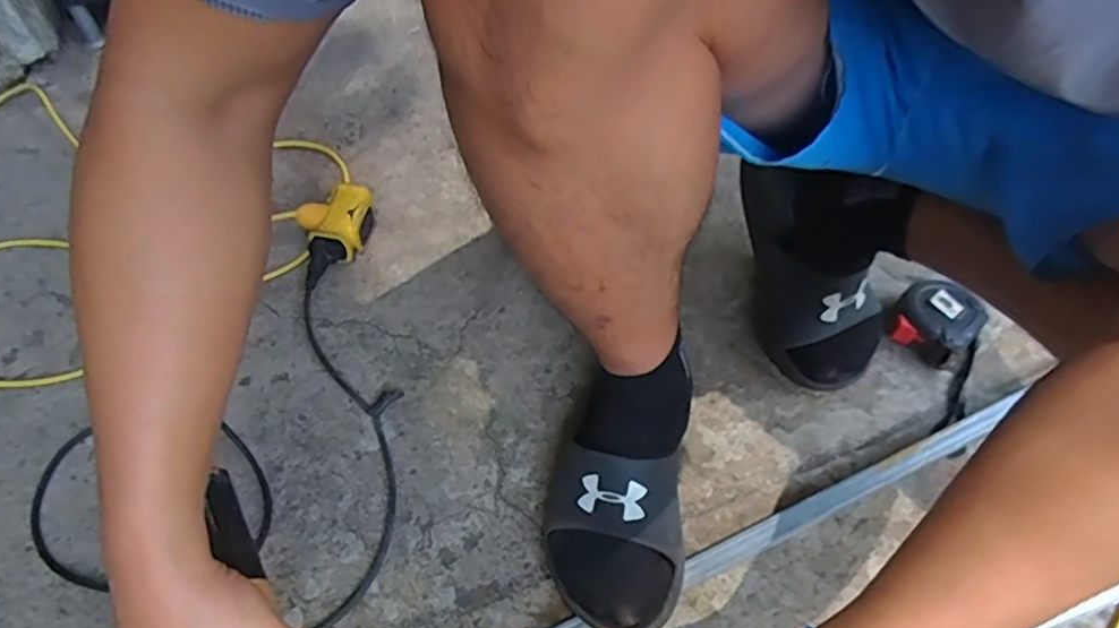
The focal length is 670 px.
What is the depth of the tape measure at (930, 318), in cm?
66.9
